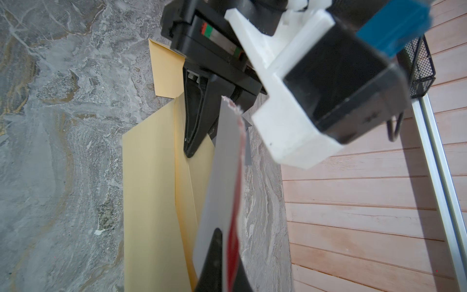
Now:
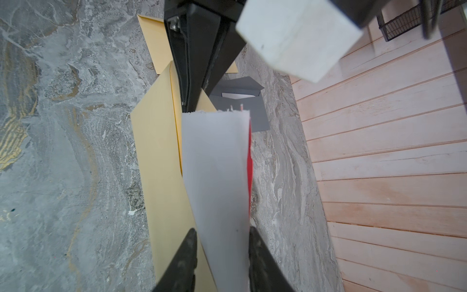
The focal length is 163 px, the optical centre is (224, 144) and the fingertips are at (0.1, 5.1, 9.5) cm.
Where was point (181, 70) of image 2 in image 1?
[190, 111]
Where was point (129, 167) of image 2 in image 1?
[107, 183]
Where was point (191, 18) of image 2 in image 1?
[212, 84]
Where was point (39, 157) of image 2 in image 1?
[11, 158]
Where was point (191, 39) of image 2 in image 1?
[208, 97]
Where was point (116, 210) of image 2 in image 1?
[82, 227]
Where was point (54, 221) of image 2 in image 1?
[8, 232]
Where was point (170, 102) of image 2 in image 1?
[172, 133]
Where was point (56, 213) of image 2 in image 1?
[13, 223]
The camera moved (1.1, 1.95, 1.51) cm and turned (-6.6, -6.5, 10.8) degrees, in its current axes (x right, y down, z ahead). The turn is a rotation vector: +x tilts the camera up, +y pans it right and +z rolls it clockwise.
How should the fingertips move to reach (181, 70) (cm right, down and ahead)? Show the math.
Same point in image 1: (190, 111)
Lens distortion: small, but non-square pixels can throw off triangulation
Depth ≈ 14.4 cm
Right of the camera ≈ -3.8 cm
Down from the camera ≈ -6.0 cm
Offset = (right, down, depth) − fingertips = (-3.8, -6.0, 14.4) − (0.1, 5.1, 9.5) = (-3.9, -11.1, 4.9) cm
Between the fingers? no
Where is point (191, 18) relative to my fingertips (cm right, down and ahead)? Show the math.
Same point in image 1: (212, 84)
Lens distortion: small
Corrected for the turn = (212, 84) rotated by (6.6, 6.5, -10.8) degrees = (217, 64)
Disparity in y = 64 − 18 = 46 px
Pixels from centre = 64 − 144 = -80 px
Depth = (focal length × move down − pixels from centre × move ahead) ÷ disparity = (163 × 1.95 − (-80) × 1.51) ÷ 46 = (317.85 − (-120.8)) ÷ 46 = 438.65 ÷ 46 = 9.5 cm
Right of the camera ≈ -1.9 cm
Down from the camera ≈ -6.9 cm
Offset = (right, down, depth) − fingertips = (-1.9, -6.9, 9.5) − (0.1, 5.1, 9.5) = (-2.0, -12.0, 0.0) cm
Between the fingers? no
